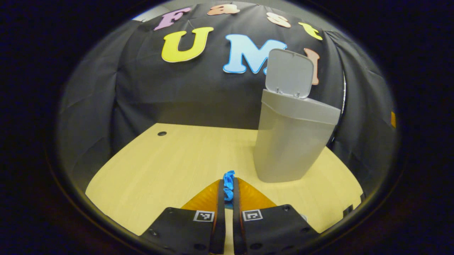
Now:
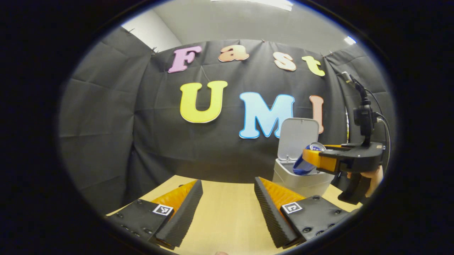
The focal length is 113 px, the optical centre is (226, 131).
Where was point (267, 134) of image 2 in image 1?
[255, 71]
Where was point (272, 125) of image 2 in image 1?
[261, 63]
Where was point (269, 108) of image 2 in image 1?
[258, 48]
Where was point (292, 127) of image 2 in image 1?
[281, 59]
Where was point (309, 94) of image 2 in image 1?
[304, 47]
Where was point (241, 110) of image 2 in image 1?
[227, 48]
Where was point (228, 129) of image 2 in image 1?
[212, 67]
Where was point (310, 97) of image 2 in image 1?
[305, 49]
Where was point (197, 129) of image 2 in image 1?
[178, 69]
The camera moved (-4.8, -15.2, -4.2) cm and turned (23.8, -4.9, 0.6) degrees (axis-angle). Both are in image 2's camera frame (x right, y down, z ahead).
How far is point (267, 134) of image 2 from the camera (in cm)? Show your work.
Match in image 1: (255, 71)
Lens distortion: too large to triangulate
Depth ≈ 71.2 cm
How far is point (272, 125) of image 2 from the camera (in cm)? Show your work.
Match in image 1: (261, 63)
Lens distortion: too large to triangulate
Depth ≈ 70.5 cm
